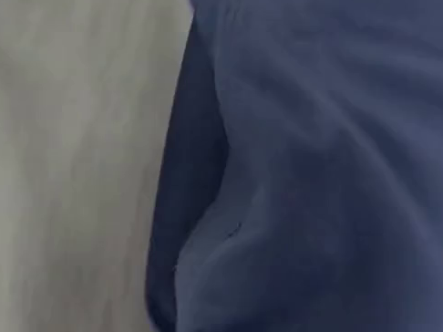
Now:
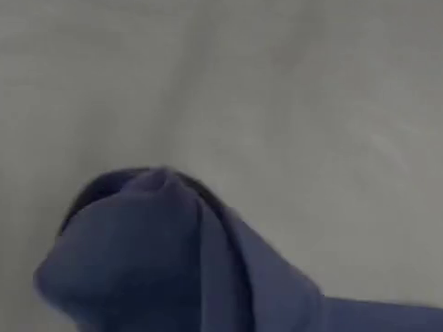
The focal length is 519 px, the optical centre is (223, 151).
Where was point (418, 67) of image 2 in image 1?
out of view
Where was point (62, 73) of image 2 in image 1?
out of view
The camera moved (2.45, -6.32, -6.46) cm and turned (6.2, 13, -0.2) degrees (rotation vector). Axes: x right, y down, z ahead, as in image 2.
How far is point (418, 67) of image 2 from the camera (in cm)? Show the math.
Same point in image 1: out of view, so can't triangulate
Depth by eye ≈ 38.8 cm
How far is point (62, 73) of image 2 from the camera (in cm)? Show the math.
Same point in image 1: out of view, so can't triangulate
Depth by eye ≈ 28.6 cm
